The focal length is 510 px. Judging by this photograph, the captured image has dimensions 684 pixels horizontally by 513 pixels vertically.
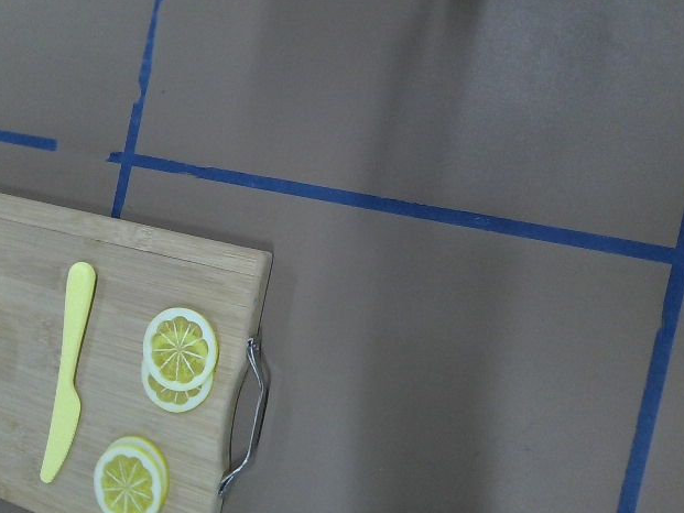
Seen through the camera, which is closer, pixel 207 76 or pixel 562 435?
pixel 562 435

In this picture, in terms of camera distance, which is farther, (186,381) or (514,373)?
(186,381)

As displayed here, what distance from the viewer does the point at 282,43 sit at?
0.379 meters

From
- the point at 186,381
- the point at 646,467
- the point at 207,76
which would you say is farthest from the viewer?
the point at 207,76

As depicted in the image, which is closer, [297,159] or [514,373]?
[514,373]

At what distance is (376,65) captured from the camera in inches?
14.15

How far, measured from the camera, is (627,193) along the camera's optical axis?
315 millimetres

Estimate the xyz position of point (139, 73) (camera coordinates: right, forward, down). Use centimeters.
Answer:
(-16.3, 41.1, -14.7)

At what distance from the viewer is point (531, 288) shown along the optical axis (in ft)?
1.076

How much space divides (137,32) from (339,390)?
12.80 inches

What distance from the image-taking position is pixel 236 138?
0.386m

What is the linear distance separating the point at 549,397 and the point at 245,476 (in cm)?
22.1

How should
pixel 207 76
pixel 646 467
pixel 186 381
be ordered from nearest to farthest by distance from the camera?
1. pixel 646 467
2. pixel 186 381
3. pixel 207 76

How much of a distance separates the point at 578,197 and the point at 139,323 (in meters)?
0.319

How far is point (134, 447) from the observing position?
374 mm

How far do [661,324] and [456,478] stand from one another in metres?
0.161

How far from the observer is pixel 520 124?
33.3 cm

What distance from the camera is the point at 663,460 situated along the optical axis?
30.5cm

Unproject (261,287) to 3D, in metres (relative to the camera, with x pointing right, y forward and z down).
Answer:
(-0.058, 0.365, 0.022)

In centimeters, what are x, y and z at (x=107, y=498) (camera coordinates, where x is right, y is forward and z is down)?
(-17.2, 37.5, 17.8)

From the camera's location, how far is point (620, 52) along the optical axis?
318 mm

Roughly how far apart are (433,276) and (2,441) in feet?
1.199

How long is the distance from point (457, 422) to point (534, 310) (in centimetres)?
8.9
